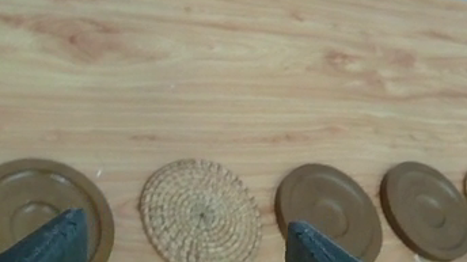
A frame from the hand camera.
Operator: Must the end effector translate rightward to align with the dark coaster near [319, 196]? Write 1 for yes and 0 for no.
Robot: 1
Operator: Project the fingertip-to-tan woven coaster near [201, 219] vector onto the approach axis: how long is it in inches?
Robot: around 6.4in
Operator: How far should the hand move laterally to line up with the tan woven coaster near [201, 219] in inches?
Robot: right 0.3in
Operator: What forward advance puts the fingertips level with the dark coaster near [319, 196] in inches?
Robot: around 8.4in
